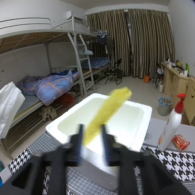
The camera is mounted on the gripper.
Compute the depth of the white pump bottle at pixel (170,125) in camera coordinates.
It's roughly 0.21 m from the lens.

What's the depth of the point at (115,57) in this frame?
About 3.52 m from the camera.

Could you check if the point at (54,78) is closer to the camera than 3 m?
Yes.

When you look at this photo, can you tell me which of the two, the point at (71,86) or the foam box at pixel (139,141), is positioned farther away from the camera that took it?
My answer is the point at (71,86).

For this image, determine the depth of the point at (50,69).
Approximately 2.31 m.

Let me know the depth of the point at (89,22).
That's 3.20 m.

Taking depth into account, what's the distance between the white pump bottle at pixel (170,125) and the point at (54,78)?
My estimate is 1.67 m.

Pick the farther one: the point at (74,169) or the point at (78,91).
Probably the point at (78,91).

